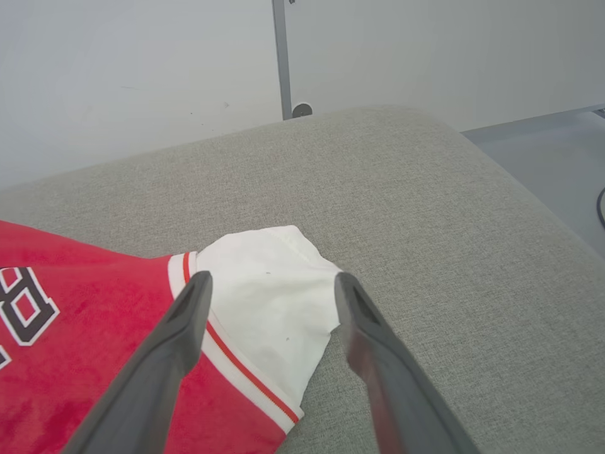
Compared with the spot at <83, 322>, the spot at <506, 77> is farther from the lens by 58.0 centimeters.
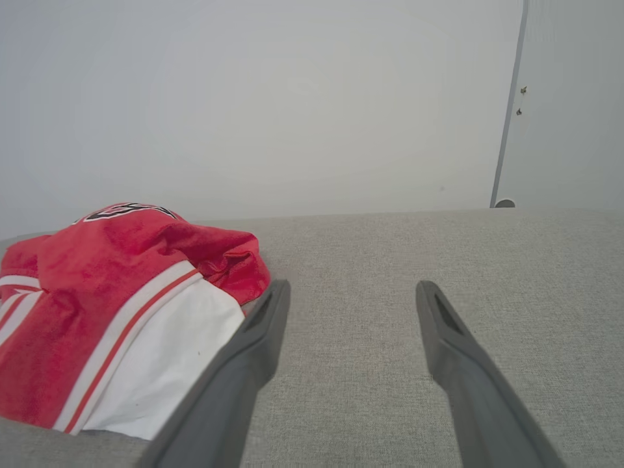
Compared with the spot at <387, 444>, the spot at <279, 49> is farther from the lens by 33.0 centimeters.
